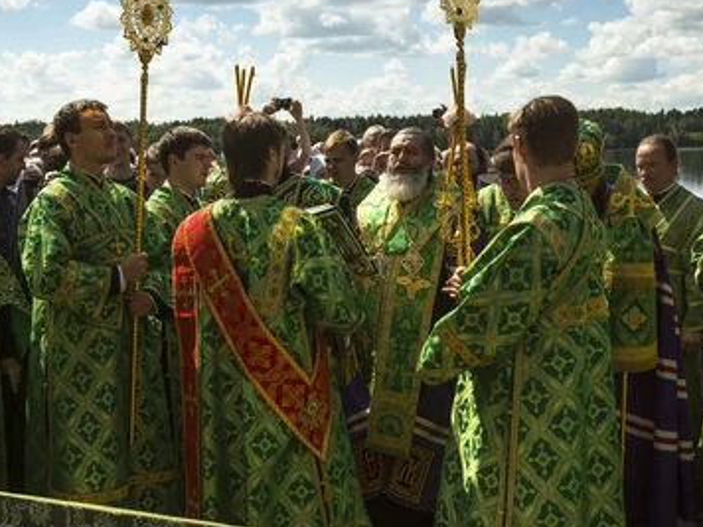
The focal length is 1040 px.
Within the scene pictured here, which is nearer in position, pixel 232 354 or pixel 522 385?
pixel 522 385

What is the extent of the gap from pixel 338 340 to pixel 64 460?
4.54 ft

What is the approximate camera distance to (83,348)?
4.72m

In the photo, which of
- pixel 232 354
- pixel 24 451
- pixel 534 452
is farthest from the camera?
pixel 24 451

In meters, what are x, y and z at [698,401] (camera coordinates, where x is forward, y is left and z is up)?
(6.55, -2.17, -0.87)

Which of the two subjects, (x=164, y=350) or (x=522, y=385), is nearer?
(x=522, y=385)

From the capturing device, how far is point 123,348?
483cm

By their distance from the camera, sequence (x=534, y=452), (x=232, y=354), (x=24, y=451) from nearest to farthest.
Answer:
(x=534, y=452) → (x=232, y=354) → (x=24, y=451)

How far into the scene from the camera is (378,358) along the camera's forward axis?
18.7 ft

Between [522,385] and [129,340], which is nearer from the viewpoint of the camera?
[522,385]

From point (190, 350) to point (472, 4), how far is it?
71.5 inches

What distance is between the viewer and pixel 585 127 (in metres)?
4.59

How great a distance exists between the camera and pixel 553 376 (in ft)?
11.6

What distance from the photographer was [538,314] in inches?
138

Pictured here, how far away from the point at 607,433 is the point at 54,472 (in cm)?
254

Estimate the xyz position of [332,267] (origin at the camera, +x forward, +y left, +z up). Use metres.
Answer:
(4.14, 0.07, -0.02)

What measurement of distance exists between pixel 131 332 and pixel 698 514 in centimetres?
302

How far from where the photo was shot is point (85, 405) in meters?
4.70

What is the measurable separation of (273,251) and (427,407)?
6.17ft

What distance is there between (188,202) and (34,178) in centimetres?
250

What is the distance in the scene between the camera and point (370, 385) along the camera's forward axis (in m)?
6.01

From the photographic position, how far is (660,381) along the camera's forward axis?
5.07 meters

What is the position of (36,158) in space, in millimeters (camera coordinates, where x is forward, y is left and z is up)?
(8683, 2629, 873)
